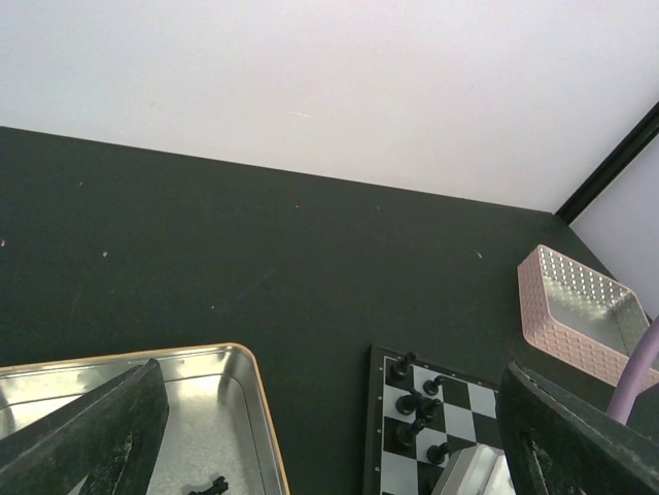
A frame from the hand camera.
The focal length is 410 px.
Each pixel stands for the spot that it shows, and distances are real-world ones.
Report the point-to-point distance between the spot at pixel (251, 426) and the spot at pixel (87, 59). Reply in plain English.
Looks like 47.4 centimeters.
So how far away from us is the spot at pixel (87, 59) in this picture? Reply in plain English.
About 48.9 centimeters.
is the spot at pixel (134, 320) behind the spot at pixel (277, 57) depth-wise
True or false?
False
If I'm looking through this camera, how far away is the spot at pixel (541, 67)? Reply in plain English.
I'd estimate 63.0 centimeters.
how far between the spot at pixel (277, 57) and the spot at pixel (617, 125)
Reply in plain English.
My estimate is 65.1 centimeters.
